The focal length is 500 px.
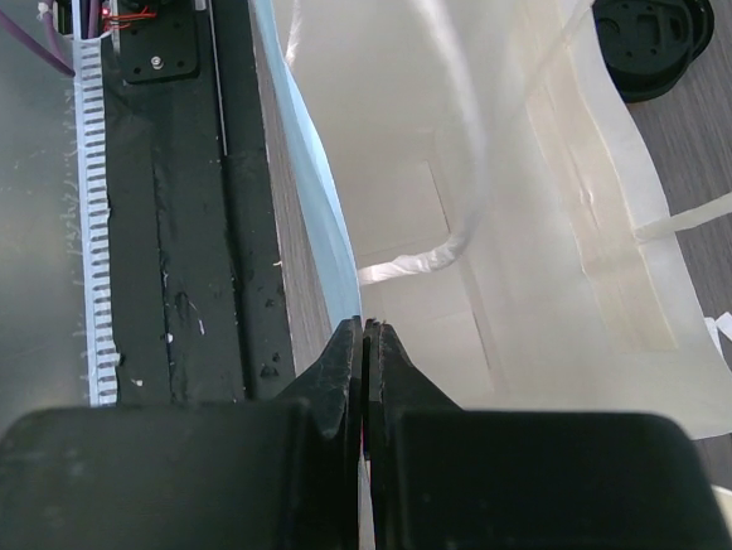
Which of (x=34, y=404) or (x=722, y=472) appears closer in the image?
(x=722, y=472)

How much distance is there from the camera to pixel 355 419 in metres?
0.076

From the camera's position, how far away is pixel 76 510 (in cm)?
3.1

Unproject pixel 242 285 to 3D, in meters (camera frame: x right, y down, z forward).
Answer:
(-0.106, 0.009, 0.428)

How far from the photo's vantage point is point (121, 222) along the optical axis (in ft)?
1.416

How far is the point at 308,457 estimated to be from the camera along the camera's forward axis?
0.135 feet

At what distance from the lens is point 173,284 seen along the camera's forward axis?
0.421 metres

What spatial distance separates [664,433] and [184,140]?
0.468 m

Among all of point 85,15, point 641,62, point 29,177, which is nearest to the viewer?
point 641,62

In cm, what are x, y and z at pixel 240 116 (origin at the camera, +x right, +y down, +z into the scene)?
(-11.5, -14.5, 45.3)

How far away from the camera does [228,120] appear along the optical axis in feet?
1.487

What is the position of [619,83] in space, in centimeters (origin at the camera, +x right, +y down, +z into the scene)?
(17.7, -13.3, 33.7)

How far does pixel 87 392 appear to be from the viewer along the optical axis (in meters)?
0.408

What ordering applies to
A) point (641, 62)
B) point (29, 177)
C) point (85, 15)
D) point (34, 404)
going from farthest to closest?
point (85, 15), point (29, 177), point (34, 404), point (641, 62)

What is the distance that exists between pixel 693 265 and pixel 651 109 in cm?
14.5

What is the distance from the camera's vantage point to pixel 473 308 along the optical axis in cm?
39.1

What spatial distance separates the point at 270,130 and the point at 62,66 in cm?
20.8

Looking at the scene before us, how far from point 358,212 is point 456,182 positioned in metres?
0.083

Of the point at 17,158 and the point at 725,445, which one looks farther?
the point at 17,158

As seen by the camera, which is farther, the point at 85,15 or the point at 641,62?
the point at 85,15

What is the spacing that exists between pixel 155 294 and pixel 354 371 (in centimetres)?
36.2

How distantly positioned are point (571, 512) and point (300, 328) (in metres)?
0.387

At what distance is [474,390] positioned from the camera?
38.4 cm
